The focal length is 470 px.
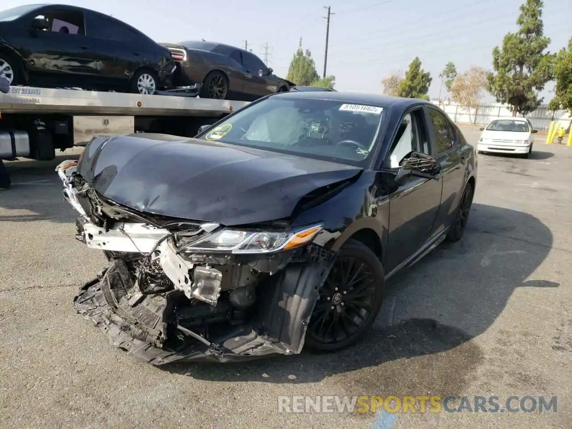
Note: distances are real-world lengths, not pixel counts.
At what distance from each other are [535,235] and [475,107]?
5778 cm

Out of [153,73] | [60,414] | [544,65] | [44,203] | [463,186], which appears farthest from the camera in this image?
[544,65]

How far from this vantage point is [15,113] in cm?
734

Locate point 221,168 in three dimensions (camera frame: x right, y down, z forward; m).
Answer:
(-0.38, -0.27, 2.80)

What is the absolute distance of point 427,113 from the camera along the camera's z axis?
4559mm

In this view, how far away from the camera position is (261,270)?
249cm

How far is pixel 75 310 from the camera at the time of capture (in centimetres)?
338

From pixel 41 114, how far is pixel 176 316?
21.1 feet

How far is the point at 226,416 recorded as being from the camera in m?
2.50

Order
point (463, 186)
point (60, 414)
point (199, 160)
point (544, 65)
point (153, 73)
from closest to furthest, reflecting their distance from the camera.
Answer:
point (60, 414) → point (199, 160) → point (463, 186) → point (153, 73) → point (544, 65)

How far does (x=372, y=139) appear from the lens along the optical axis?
3.63m

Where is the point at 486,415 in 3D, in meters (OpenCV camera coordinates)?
(1.14, 1.15, 2.66)

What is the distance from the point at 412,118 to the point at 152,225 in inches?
103

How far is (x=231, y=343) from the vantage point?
2.66 metres

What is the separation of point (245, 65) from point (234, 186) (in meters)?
9.04

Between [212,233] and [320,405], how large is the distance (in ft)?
3.82

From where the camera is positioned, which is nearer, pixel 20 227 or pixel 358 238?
pixel 358 238

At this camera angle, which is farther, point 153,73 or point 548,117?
point 548,117

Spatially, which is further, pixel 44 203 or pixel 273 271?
pixel 44 203

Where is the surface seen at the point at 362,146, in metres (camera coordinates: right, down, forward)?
(0.59, -0.52, 3.60)

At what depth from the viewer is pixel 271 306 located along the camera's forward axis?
2.70 metres

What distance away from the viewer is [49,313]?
350 centimetres

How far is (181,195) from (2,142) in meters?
6.14
